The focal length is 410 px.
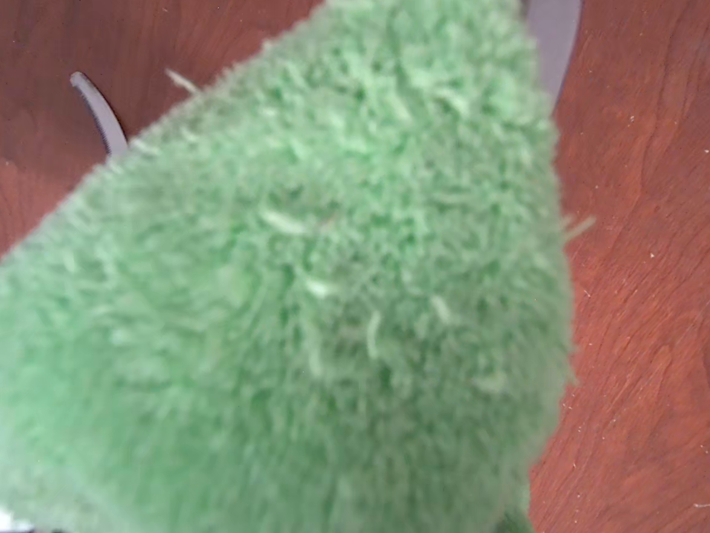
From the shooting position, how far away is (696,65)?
0.20 meters

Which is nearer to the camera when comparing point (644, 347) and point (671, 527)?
point (644, 347)

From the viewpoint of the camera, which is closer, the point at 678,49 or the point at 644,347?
the point at 678,49

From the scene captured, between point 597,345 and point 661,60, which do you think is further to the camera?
point 597,345

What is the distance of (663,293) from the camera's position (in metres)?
0.23

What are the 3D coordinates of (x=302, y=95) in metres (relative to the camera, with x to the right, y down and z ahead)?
(-0.007, -0.020, 0.051)

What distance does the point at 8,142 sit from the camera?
275mm

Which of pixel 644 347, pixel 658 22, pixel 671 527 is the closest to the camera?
pixel 658 22

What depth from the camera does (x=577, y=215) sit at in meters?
0.23

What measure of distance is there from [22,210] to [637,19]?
388 millimetres

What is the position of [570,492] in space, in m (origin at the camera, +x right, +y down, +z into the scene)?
(0.141, 0.137, 0.265)

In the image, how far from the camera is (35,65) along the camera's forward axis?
0.855 feet

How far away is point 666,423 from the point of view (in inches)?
9.65

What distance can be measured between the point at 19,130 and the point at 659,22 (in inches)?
15.15

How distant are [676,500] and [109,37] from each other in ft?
1.46

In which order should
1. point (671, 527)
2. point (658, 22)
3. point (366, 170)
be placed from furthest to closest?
point (671, 527), point (658, 22), point (366, 170)

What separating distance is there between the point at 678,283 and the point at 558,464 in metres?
0.13

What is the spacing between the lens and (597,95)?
0.692 ft

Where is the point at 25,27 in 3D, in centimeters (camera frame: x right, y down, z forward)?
(-20.1, -13.7, 25.6)

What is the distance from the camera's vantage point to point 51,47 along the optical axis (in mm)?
256

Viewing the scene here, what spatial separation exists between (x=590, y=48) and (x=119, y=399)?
25.2cm

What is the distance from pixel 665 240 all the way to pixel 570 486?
0.16m

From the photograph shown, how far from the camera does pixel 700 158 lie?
21.0cm
